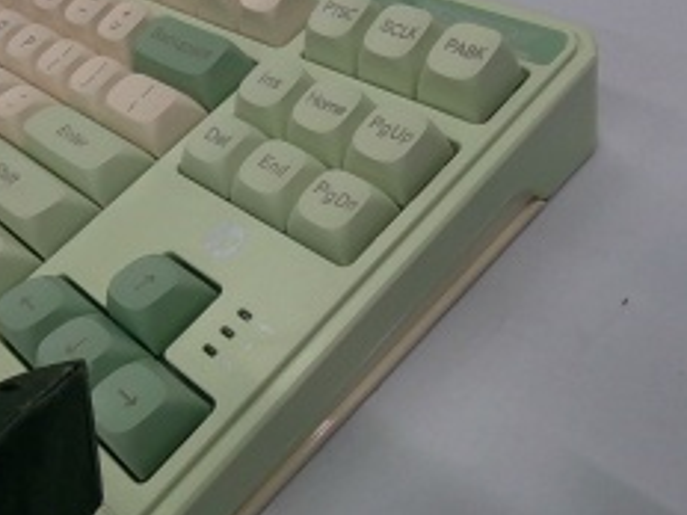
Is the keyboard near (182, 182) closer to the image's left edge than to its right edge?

yes

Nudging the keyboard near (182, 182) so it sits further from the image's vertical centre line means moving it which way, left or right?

left

